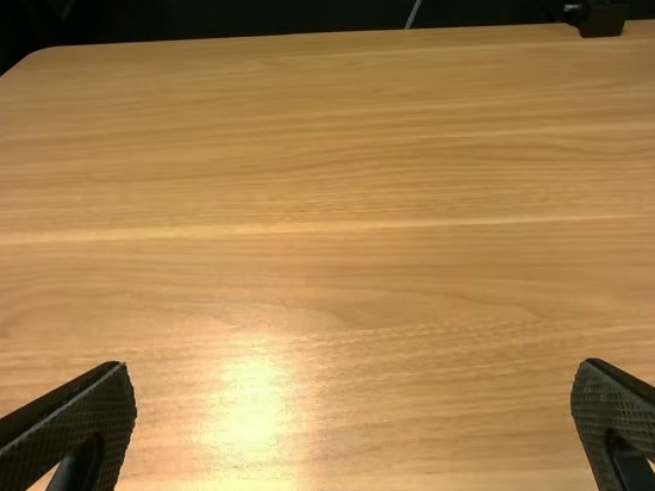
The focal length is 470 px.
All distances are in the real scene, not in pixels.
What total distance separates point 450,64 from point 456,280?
0.30 metres

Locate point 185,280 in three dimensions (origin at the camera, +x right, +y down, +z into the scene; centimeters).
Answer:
(-8.6, 2.1, 28.8)

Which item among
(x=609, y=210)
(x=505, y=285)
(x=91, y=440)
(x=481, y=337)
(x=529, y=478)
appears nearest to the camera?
(x=91, y=440)

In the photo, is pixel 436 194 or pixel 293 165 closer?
pixel 436 194

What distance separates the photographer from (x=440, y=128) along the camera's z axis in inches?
15.36

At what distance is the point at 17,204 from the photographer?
1.170ft

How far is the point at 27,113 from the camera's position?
0.46 m

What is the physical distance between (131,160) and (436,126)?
0.26m

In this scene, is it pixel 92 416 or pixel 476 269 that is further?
pixel 476 269

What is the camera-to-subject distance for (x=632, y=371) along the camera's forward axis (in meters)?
0.22

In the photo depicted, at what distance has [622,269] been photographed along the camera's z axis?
267 millimetres

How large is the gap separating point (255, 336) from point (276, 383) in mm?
31

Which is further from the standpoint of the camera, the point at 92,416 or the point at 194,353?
the point at 194,353

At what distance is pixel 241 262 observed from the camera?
29.5 cm

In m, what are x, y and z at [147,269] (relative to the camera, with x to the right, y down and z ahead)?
(-0.113, 0.015, 0.297)

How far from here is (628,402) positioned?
68mm

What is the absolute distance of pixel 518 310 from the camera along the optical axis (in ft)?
0.83

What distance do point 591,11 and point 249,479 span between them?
563mm

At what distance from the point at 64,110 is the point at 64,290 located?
0.834ft

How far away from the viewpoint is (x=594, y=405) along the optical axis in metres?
0.07

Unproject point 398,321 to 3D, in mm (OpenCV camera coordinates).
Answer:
(39, 41, 254)

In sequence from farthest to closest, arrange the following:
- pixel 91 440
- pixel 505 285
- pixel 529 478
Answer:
1. pixel 505 285
2. pixel 529 478
3. pixel 91 440

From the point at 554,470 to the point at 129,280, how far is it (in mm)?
250
